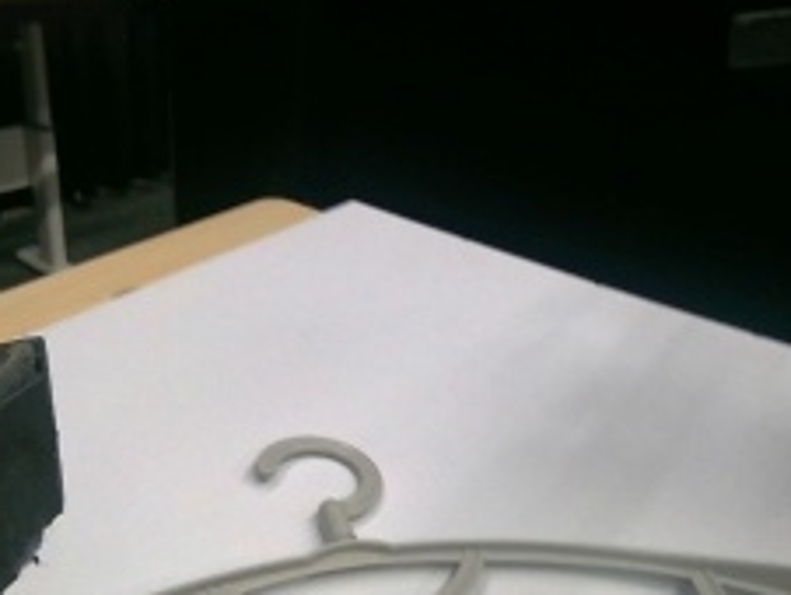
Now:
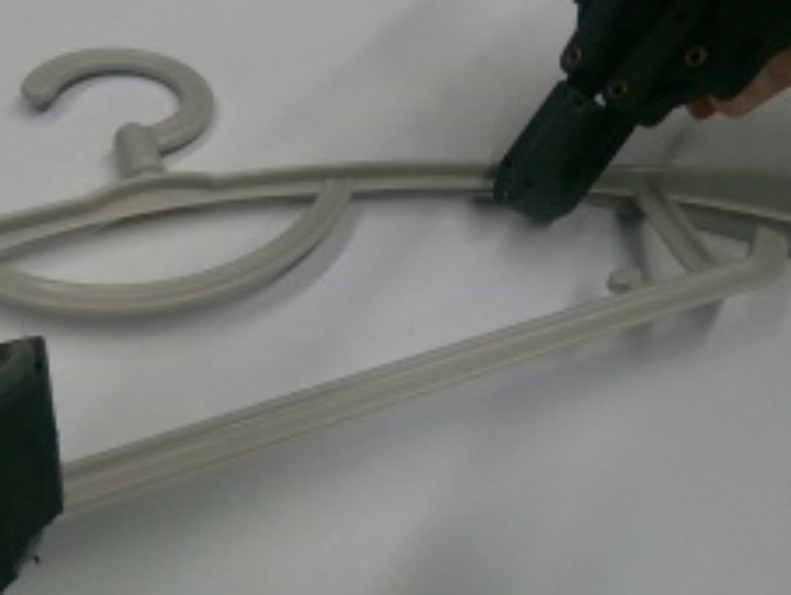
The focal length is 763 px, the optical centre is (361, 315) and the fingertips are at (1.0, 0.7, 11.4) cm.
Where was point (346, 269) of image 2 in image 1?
out of view
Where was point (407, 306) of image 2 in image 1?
out of view
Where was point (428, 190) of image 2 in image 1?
[538, 563]
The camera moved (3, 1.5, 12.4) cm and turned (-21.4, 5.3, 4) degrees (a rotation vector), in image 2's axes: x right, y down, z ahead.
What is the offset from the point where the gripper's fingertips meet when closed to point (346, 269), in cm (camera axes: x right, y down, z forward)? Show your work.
Match in image 1: out of view, so can't triangulate
Depth by eye ≈ 23.6 cm
Right of the camera = (x - centre x) × depth / focal length = (346 - 361) × 23.6 / 763 = -0.5 cm
Down from the camera = (y - centre y) × depth / focal length = (269 - 315) × 23.6 / 763 = -1.4 cm
Offset = (right, down, depth) - fingertips = (-0.5, -1.4, 23.6) - (1.0, 0.7, 11.4) = (-1.5, -2.1, 12.2) cm
Would the fingertips close on that exact spot? no
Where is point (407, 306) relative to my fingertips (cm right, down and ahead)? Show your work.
Match in image 1: out of view, so can't triangulate
Depth by eye ≈ 22.9 cm
Right of the camera = (x - centre x) × depth / focal length = (407 - 361) × 22.9 / 763 = 1.4 cm
Down from the camera = (y - centre y) × depth / focal length = (306 - 315) × 22.9 / 763 = -0.3 cm
Offset = (right, down, depth) - fingertips = (1.4, -0.3, 22.9) - (1.0, 0.7, 11.4) = (0.4, -1.0, 11.5) cm
Would the fingertips close on that exact spot? no
